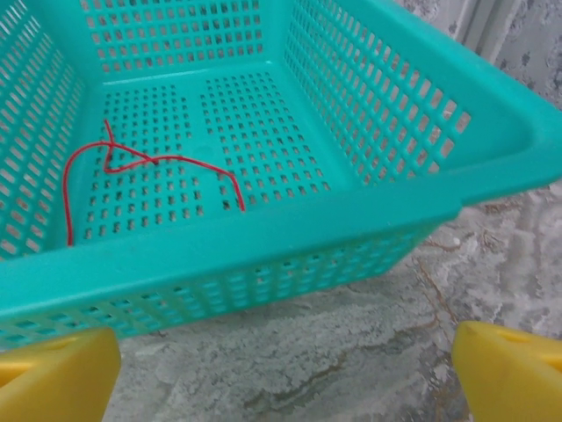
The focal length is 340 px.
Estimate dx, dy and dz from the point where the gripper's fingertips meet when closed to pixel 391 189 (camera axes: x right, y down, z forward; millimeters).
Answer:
(32, -42, 11)

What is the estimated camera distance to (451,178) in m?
0.107

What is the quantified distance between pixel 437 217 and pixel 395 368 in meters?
0.100

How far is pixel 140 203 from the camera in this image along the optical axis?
0.768 feet

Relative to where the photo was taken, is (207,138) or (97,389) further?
(207,138)

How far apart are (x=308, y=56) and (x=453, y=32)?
0.237 metres

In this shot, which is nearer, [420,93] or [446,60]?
[446,60]

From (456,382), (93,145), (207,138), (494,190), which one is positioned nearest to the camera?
(494,190)

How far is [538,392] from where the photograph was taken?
0.064 meters

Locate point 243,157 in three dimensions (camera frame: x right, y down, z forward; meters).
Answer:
(-0.030, -0.042, 0.270)

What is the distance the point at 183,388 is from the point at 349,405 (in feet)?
0.252

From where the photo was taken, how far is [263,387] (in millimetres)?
159

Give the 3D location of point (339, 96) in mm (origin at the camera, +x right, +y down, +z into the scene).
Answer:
(44, -89, 265)

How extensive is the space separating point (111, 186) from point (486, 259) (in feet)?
0.835

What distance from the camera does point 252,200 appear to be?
0.242m

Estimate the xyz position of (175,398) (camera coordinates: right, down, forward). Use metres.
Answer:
(-0.049, 0.086, 0.156)

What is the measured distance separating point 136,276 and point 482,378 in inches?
3.46

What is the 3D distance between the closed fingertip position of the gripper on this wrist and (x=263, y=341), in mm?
87

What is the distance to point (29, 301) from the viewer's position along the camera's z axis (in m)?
0.080

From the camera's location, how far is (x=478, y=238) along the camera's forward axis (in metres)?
0.218

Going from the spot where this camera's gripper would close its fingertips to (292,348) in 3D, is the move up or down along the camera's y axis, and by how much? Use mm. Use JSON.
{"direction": "down", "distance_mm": 33}

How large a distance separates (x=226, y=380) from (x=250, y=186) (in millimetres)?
131

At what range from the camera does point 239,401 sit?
0.509 ft

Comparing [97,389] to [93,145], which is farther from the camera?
[93,145]

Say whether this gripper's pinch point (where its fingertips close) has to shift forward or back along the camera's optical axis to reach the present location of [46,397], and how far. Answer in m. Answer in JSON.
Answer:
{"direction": "back", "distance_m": 0.026}

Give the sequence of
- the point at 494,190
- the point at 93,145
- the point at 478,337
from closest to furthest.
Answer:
1. the point at 478,337
2. the point at 494,190
3. the point at 93,145

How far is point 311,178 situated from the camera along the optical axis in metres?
0.254
